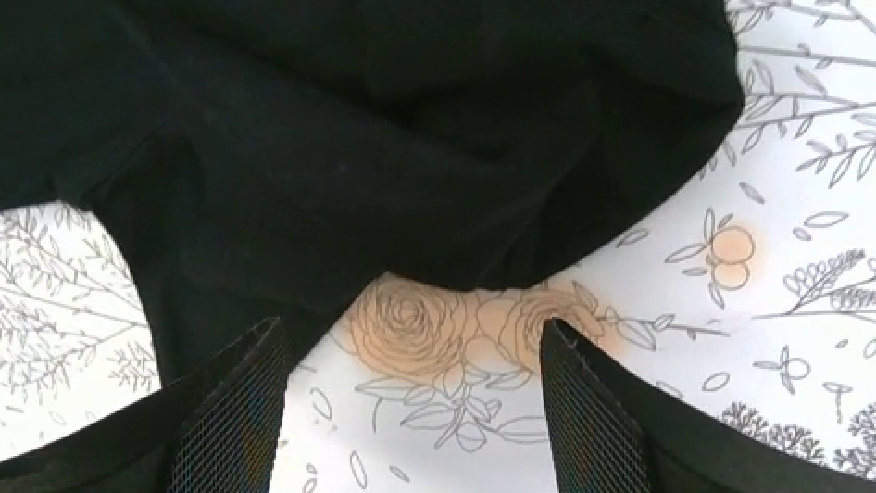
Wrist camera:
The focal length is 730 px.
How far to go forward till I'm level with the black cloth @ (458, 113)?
34 millimetres
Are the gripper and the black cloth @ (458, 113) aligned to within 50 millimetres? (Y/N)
Y
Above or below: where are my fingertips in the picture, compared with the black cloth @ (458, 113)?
below
